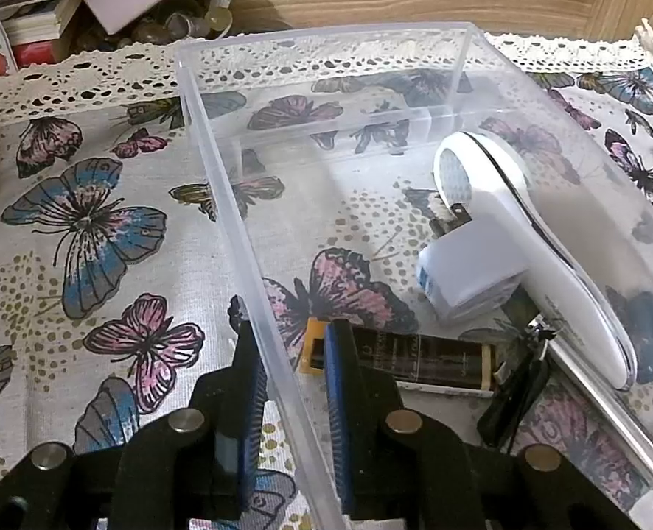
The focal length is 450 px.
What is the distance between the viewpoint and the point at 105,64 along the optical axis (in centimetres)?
22.0

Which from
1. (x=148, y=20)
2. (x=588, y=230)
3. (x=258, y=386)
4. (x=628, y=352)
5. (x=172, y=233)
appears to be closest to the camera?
(x=258, y=386)

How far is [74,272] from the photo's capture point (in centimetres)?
19.0

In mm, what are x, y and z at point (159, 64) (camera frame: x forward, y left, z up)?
(231, 96, 115)

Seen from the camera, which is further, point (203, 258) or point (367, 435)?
point (203, 258)

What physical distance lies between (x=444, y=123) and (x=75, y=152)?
0.221 metres

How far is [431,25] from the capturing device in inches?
8.40

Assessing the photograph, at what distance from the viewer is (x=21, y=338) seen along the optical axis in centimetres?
16.8

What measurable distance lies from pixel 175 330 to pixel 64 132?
0.146m

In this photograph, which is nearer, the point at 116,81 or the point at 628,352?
the point at 628,352

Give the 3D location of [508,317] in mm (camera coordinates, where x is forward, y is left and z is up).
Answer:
(197, -84, -26)

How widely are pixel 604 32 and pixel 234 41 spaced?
1.442ft

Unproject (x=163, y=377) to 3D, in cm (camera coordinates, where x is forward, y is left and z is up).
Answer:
(16.6, 6.3, -4.5)

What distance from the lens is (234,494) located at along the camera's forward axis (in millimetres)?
68

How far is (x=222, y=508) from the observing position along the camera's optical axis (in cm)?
6.8

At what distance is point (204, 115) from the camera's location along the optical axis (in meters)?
0.151

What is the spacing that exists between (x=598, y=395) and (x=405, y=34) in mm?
197

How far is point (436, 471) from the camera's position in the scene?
0.069 m

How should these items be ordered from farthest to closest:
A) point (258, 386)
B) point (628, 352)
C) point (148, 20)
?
point (148, 20)
point (628, 352)
point (258, 386)

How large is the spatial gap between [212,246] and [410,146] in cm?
13.1

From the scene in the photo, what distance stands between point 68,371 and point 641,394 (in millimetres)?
260

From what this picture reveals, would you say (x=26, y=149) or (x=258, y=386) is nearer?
(x=258, y=386)

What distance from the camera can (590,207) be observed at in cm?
17.8
